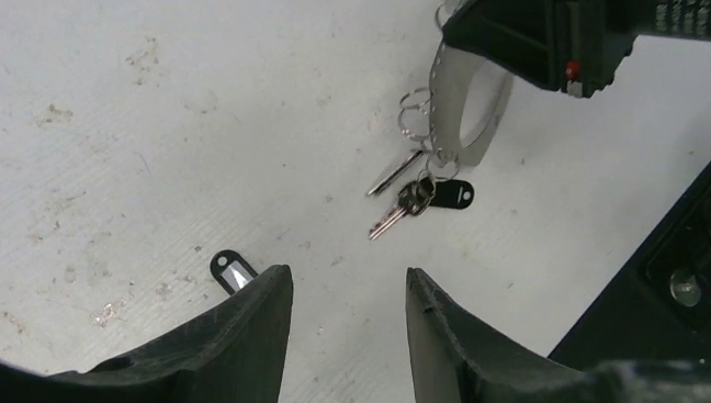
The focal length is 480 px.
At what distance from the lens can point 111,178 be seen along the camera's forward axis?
1.019 feet

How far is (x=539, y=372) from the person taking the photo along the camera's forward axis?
6.6 cm

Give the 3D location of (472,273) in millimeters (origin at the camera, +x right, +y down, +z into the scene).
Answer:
(86, 54, 347)

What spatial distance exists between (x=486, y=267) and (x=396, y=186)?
90mm

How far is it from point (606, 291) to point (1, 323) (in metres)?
0.416

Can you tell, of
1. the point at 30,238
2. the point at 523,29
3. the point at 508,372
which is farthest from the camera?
the point at 30,238

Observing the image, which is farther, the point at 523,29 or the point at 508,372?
the point at 523,29

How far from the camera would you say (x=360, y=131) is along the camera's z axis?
357 mm

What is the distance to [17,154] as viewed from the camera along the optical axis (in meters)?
0.302

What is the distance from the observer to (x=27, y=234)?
0.291m

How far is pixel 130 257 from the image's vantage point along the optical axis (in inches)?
11.82

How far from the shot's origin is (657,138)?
418 millimetres

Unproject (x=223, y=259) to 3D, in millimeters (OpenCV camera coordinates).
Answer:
(-86, 38, 311)

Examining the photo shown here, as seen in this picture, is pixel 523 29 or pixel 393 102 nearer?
pixel 523 29

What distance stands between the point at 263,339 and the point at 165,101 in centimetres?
26.9

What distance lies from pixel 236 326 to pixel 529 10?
0.650 feet

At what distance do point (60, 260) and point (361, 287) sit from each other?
190mm

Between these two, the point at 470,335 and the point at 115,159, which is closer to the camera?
the point at 470,335

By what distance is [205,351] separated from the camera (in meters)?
0.079

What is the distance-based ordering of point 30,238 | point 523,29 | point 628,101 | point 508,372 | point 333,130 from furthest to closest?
point 628,101, point 333,130, point 30,238, point 523,29, point 508,372

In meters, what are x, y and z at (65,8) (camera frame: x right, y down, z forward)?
(-0.200, -0.133, 0.333)

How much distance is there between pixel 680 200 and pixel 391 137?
0.863 feet

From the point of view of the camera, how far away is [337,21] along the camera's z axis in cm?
37.7
